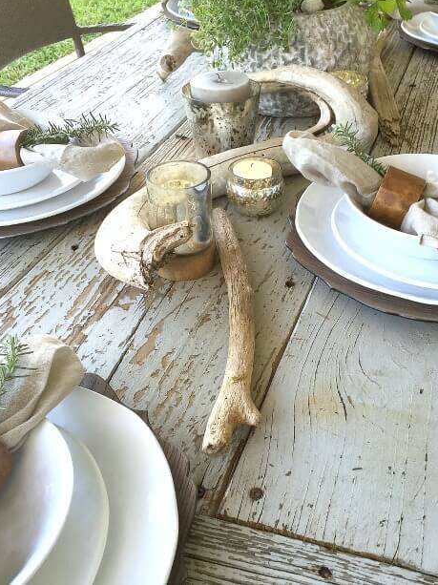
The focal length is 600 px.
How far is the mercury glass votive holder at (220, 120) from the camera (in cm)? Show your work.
Opposite edges: (184, 84), (253, 142)
Physical span ≈ 13.9 cm
Apparent span = sqrt((253 - 184)^2 + (142 - 84)^2) = 90 px
Distance = focal length * physical span / apparent span = 600 * 13.9 / 90 = 92.7 cm
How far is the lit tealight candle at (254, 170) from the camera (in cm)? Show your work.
Opposite edges: (231, 169), (273, 169)
Physical span ≈ 5.7 cm
Apparent span = 273 - 231 = 42 px
Distance = focal length * physical span / apparent span = 600 * 5.7 / 42 = 81.4 cm
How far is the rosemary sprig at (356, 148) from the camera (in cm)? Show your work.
Opposite edges: (332, 128), (386, 169)
Physical span ≈ 8.6 cm
Apparent span = sqrt((386 - 332)^2 + (169 - 128)^2) = 68 px
Distance = focal length * physical span / apparent span = 600 * 8.6 / 68 = 75.9 cm
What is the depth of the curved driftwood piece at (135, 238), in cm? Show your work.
Opposite edges: (185, 221), (132, 286)
Physical span ≈ 9.8 cm
Apparent span = sqrt((185 - 132)^2 + (286 - 221)^2) = 84 px
Distance = focal length * physical span / apparent span = 600 * 9.8 / 84 = 70.0 cm
